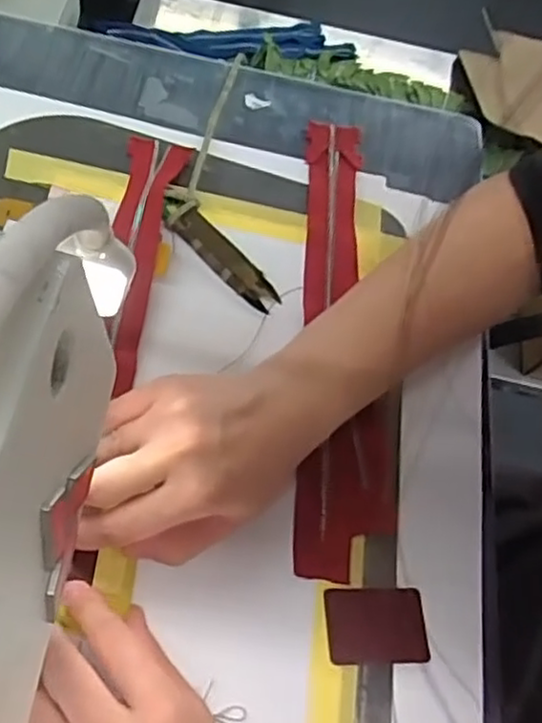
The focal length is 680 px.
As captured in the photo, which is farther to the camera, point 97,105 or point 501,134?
point 501,134

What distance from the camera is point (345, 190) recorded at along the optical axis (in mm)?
476

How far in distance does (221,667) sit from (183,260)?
23.1cm

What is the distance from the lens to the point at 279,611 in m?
0.355

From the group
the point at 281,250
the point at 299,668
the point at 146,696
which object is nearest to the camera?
the point at 146,696

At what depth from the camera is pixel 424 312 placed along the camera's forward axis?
0.387m

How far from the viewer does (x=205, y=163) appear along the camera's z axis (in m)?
0.462

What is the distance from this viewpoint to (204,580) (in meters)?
0.350

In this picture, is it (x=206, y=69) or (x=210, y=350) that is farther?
(x=206, y=69)

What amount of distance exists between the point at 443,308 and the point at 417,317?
16mm

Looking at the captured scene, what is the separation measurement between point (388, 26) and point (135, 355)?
2.240m

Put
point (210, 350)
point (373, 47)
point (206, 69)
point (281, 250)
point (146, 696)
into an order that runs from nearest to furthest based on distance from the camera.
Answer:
point (146, 696) < point (210, 350) < point (281, 250) < point (206, 69) < point (373, 47)

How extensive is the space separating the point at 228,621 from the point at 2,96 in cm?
38.0

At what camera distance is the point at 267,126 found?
0.498m

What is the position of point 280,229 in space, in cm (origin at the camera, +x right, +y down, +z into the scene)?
(0.5, -8.9, 45.6)

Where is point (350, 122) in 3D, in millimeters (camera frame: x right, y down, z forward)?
(58, -177, 506)

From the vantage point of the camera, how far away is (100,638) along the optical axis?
288 millimetres

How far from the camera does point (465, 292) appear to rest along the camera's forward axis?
39.3 centimetres

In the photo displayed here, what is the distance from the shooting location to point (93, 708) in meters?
0.264

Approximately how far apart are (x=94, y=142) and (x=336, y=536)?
296 millimetres

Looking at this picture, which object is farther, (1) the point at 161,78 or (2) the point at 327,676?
(1) the point at 161,78

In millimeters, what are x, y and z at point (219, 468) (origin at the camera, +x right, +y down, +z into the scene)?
(-24, 48, 315)

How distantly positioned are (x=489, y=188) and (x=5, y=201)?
299 millimetres
